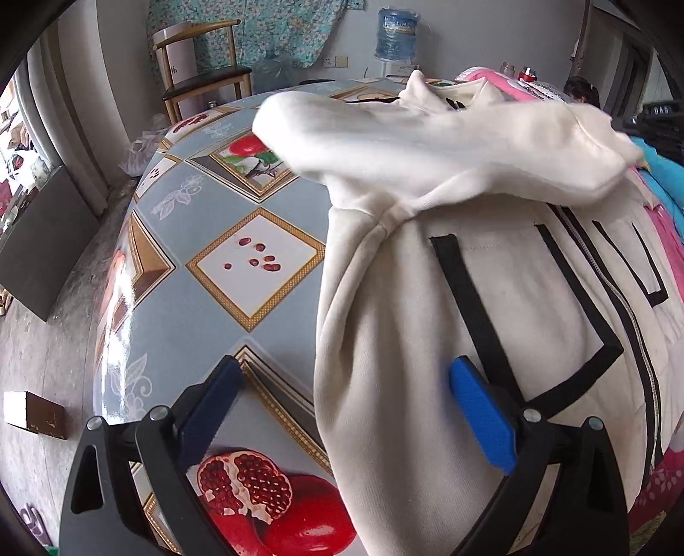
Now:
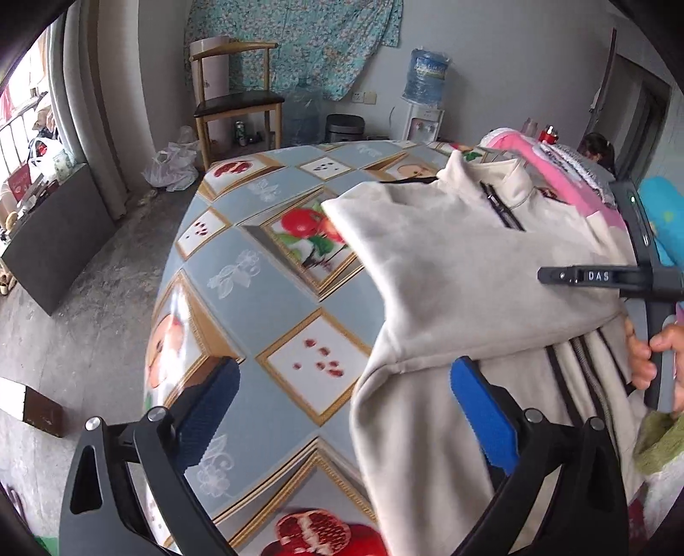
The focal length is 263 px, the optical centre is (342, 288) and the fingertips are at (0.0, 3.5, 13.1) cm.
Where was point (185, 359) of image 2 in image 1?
[123, 282]
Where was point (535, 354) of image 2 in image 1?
[526, 231]
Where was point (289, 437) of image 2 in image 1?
[213, 348]
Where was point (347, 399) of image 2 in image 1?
[283, 296]
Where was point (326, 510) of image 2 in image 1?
[258, 452]
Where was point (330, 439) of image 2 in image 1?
[260, 347]
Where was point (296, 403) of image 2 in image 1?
[223, 306]
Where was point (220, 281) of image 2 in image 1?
[162, 206]
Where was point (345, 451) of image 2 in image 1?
[277, 363]
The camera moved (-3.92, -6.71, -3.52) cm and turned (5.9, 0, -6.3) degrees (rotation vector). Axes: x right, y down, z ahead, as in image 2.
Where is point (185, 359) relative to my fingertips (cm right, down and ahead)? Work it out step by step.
Match in image 1: (123, 282)
Lens distortion: too large to triangulate
Estimated depth ≈ 19.0 cm
Right of the camera ≈ -13.4 cm
Down from the camera ≈ 6.1 cm
From the fingertips = (right, down, depth) − fingertips = (-13.4, 6.1, 19.0) − (0.0, 3.5, 13.1) = (-13.4, 2.6, 5.9) cm
Between the fingers? no
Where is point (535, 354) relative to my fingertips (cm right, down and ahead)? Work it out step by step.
Match in image 1: (526, 231)
Lens distortion: too large to triangulate
Estimated depth ≈ 19.8 cm
Right of the camera ≈ 18.8 cm
Down from the camera ≈ 6.5 cm
From the fingertips = (right, down, depth) − fingertips = (18.8, 6.5, 19.8) − (0.0, 3.5, 13.1) = (18.8, 3.0, 6.7) cm
Between the fingers? no
